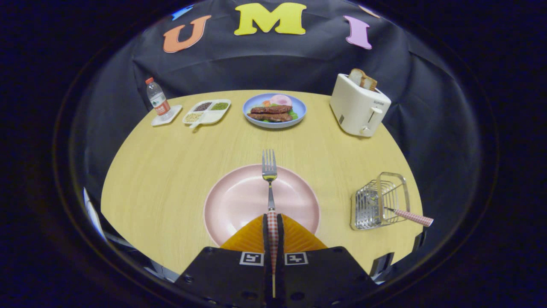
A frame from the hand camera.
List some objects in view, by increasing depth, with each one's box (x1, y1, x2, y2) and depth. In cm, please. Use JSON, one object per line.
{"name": "pink plate", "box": [204, 164, 320, 246], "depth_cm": 24.0}
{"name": "bread slice", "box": [348, 68, 377, 91], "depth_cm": 30.1}
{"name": "white toaster", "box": [330, 74, 391, 137], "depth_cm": 30.5}
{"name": "grilled meat", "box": [247, 113, 293, 122], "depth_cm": 35.7}
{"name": "grilled meat", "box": [251, 105, 292, 114], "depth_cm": 37.8}
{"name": "white divided dish", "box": [182, 99, 231, 127], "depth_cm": 38.5}
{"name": "blue plate", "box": [243, 93, 307, 129], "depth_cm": 43.0}

